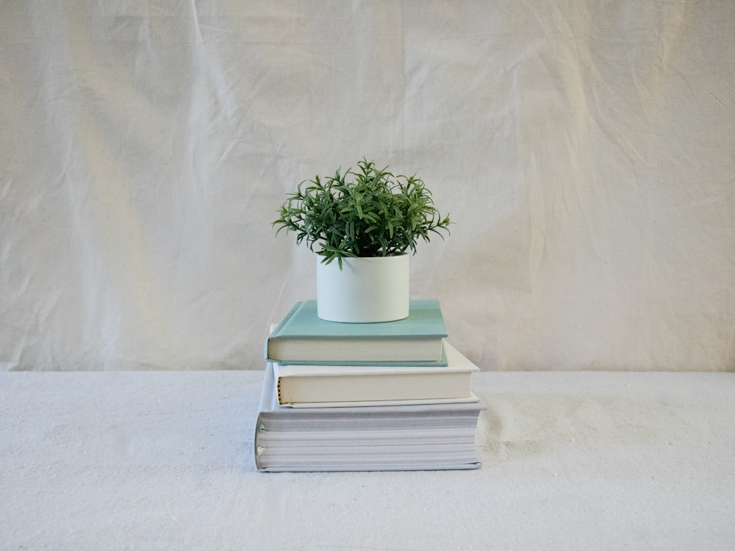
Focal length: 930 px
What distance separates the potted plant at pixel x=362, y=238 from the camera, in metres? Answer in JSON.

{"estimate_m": 0.787}

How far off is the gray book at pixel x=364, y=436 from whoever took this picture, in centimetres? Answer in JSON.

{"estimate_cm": 74.4}

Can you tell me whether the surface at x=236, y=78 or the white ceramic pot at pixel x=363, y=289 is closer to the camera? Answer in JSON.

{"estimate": "white ceramic pot at pixel x=363, y=289"}

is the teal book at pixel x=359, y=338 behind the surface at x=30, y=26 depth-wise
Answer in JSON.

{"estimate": false}

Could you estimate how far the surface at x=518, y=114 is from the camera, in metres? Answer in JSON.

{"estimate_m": 1.013}

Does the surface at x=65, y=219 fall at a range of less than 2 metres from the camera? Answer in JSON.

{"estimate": true}

